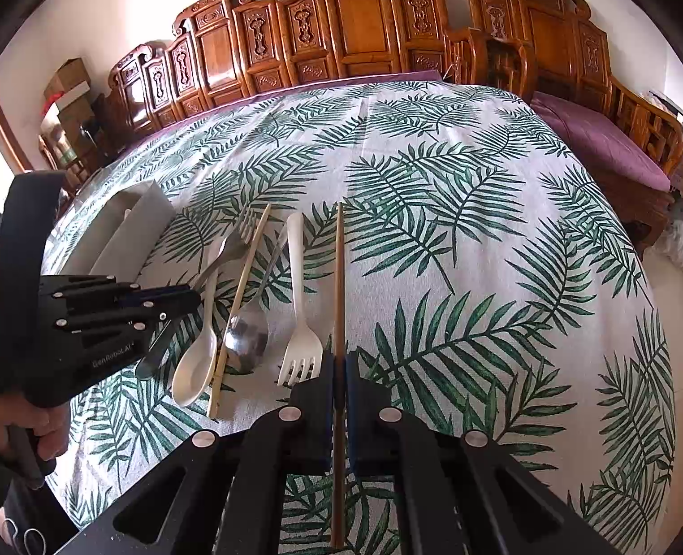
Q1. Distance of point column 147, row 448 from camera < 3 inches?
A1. No

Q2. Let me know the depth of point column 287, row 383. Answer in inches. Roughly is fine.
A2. Approximately 6 inches

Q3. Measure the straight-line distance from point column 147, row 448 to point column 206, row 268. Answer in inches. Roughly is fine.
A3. Approximately 6 inches

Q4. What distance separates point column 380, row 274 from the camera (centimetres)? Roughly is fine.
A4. Approximately 19 centimetres

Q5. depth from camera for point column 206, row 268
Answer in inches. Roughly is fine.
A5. Approximately 8 inches

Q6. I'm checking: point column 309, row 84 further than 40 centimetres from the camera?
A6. Yes

